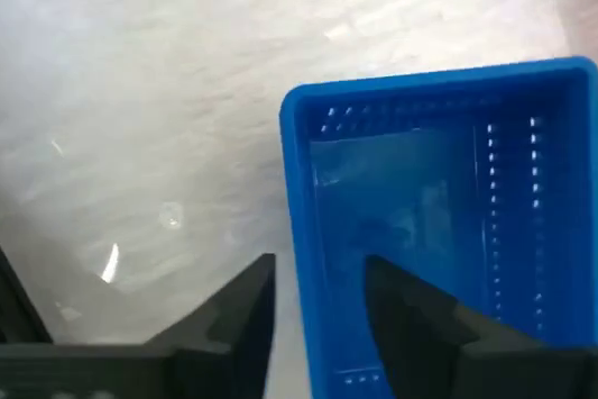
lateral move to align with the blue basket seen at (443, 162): 6.0 cm right
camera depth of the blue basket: 16.4 cm
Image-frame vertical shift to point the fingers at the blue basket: up
